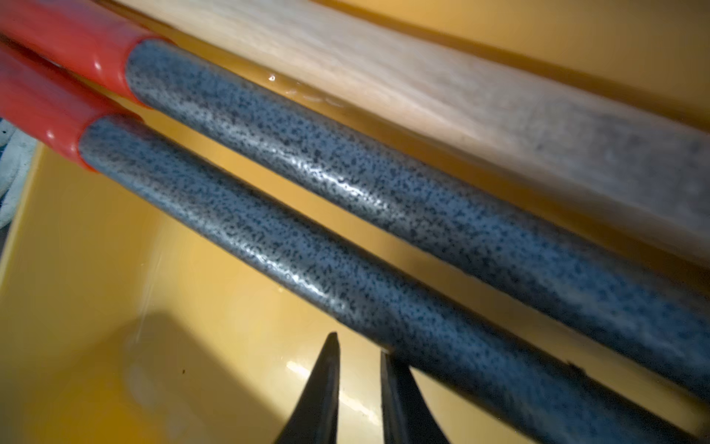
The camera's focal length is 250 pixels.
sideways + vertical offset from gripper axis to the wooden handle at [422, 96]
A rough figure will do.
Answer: Right: 0.02 metres; up: 0.08 metres.
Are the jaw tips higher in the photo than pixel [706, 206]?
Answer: No.
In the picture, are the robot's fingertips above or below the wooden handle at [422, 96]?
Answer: Below.
